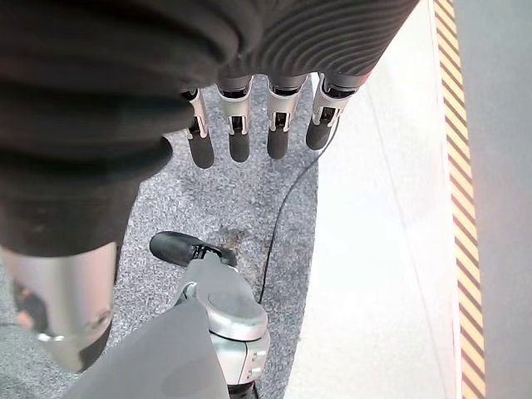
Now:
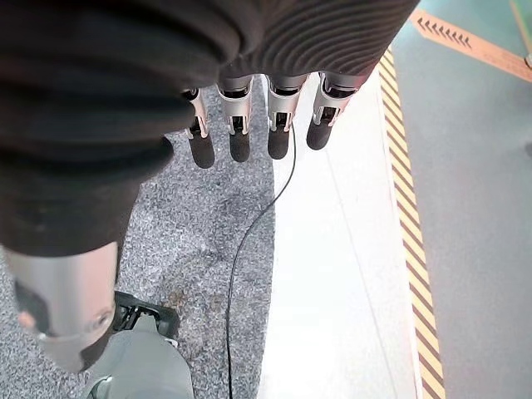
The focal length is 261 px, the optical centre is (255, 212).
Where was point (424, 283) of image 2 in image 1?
[471, 237]
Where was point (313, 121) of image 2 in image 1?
on the gripper
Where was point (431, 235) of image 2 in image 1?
[484, 190]
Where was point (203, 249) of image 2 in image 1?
[253, 202]
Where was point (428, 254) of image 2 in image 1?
[479, 210]
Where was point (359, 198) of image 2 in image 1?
[407, 152]
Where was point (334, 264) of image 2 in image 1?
[376, 217]
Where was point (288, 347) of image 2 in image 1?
[329, 288]
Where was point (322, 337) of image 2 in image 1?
[362, 282]
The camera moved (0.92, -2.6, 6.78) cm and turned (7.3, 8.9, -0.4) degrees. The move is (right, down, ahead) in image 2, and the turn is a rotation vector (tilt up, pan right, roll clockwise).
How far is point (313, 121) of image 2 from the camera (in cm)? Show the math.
Match in image 1: it moves with the camera, so can't triangulate
Depth ≈ 16.2 cm
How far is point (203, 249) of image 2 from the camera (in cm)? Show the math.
Match in image 1: (253, 202)
Lens distortion: small
With the camera's turn undone = (253, 202) rotated by (-7.3, -8.9, 0.4) degrees = (212, 235)
Shift in y = 235 − 249 = -14 px
Pixels from centre = 235 − 212 = 23 px
Depth = (focal length × move down − pixels from centre × move ahead) / shift = (261 × (-2.6) − 23 × 6.78) / (-14) = (-678.6 − 155.94) / (-14) = -834.54 / (-14) = 59.6 cm
